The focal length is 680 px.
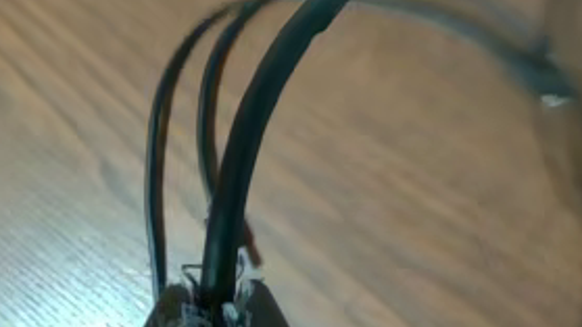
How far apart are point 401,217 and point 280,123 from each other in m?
0.07

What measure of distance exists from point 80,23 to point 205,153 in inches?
3.71

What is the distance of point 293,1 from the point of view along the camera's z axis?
0.32m

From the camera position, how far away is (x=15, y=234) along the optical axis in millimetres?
330

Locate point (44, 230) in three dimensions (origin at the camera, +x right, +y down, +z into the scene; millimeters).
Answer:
(-123, 34, 328)

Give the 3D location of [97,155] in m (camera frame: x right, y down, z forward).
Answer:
(-0.096, -0.004, 0.327)

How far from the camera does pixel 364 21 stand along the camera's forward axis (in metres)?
0.32

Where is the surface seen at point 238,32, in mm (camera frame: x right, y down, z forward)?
(-25, -63, 322)

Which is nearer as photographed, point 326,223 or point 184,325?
point 184,325

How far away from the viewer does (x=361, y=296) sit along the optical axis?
0.31 metres

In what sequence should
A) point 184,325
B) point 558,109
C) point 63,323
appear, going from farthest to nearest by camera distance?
point 63,323
point 558,109
point 184,325

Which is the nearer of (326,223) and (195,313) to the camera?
(195,313)

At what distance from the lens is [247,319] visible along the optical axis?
82mm

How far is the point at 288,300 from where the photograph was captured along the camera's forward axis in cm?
31.4

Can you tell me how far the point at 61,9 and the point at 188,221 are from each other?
12.8 cm

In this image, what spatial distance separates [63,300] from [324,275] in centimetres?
12.7

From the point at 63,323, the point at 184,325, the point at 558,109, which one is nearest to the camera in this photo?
the point at 184,325

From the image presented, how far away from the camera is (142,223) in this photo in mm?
323

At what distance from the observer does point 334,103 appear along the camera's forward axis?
1.035ft

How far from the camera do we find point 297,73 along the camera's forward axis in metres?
0.32

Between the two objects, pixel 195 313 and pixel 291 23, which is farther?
pixel 291 23

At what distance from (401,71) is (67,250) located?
0.18 m

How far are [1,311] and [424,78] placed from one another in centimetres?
23.4
